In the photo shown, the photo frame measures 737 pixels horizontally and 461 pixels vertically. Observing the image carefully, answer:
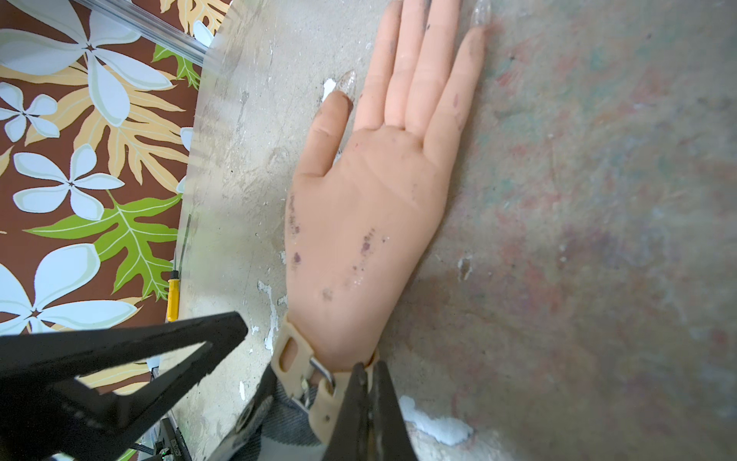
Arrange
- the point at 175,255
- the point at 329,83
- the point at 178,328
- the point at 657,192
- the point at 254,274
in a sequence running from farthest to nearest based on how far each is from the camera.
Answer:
the point at 175,255 > the point at 254,274 > the point at 329,83 > the point at 178,328 > the point at 657,192

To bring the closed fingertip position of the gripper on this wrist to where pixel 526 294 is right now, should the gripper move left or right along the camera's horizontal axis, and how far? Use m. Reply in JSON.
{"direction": "right", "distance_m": 0.060}

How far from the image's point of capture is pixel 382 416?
0.227 feet

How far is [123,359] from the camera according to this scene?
0.099 m

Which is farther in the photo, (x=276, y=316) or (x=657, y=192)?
(x=276, y=316)

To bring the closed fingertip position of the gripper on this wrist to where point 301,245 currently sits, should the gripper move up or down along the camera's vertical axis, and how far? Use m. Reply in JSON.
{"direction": "up", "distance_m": 0.044}

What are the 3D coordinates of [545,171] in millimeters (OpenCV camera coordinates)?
(68, -21, 98)

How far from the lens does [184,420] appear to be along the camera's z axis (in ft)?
1.273

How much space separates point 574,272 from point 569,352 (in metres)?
0.025

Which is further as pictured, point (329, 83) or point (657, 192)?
point (329, 83)

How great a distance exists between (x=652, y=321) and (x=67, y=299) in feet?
2.622

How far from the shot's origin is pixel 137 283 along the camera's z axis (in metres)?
0.580

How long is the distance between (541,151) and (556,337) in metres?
0.064

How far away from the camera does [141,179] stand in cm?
59.4

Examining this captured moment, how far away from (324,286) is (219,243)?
319mm

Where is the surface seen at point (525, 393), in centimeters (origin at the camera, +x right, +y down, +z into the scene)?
(5.8, 5.5, 9.4)

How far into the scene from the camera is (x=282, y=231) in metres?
0.240

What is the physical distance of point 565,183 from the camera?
9.3 cm

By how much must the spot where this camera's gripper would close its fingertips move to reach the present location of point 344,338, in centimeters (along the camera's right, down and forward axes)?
(-1.0, -0.9, 1.1)

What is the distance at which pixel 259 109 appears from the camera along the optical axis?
0.321 metres

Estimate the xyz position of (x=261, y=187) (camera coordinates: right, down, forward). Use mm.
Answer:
(-115, -44, 285)

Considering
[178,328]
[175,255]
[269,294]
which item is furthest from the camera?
[175,255]

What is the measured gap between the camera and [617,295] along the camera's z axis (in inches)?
3.16

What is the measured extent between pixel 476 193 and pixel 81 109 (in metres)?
0.789

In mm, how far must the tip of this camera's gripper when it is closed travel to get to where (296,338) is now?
36

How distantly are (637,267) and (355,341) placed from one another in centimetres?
9.7
